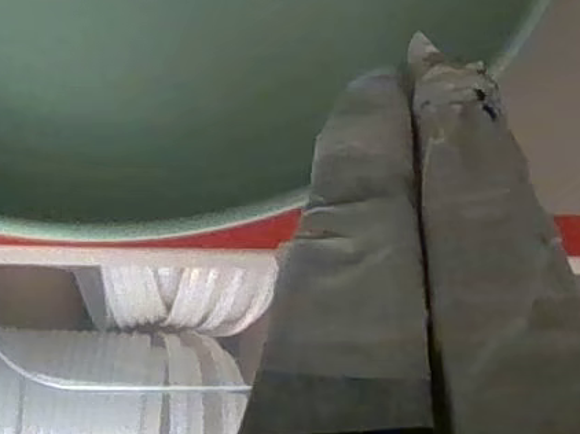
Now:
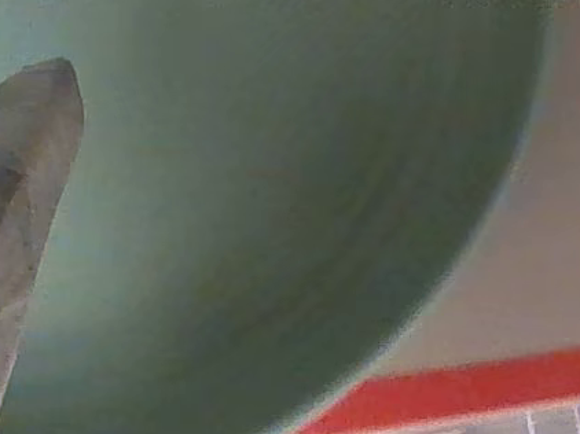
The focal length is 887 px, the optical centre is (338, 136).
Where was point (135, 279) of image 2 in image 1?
[189, 90]
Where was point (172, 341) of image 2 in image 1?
[215, 140]
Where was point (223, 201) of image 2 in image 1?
[273, 42]
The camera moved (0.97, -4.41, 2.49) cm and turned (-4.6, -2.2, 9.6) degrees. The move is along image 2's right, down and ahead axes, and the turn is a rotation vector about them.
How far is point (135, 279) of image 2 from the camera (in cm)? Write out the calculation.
Match in image 1: (189, 90)
Lens distortion: small
Corrected for the turn = (189, 90) rotated by (4.6, 2.2, -9.6) degrees = (211, 42)
Parallax in y = 42 - 279 = -237 px
Pixels from centre = 42 - 136 = -94 px
Depth = (focal length · move down - pixels from centre · move ahead) / parallax = (887 · (-4.41) - (-94) · 2.49) / (-237) = (-3911.67 - (-234.06)) / (-237) = -3677.61 / (-237) = 15.5 cm
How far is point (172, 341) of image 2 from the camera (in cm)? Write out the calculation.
Match in image 1: (215, 140)
Lens distortion: small
Corrected for the turn = (215, 140) rotated by (4.6, 2.2, -9.6) degrees = (246, 87)
Parallax in y = 87 - 341 = -254 px
Pixels from centre = 87 - 136 = -49 px
Depth = (focal length · move down - pixels from centre · move ahead) / parallax = (887 · (-4.41) - (-49) · 2.49) / (-254) = (-3911.67 - (-122.01)) / (-254) = -3789.66 / (-254) = 14.9 cm
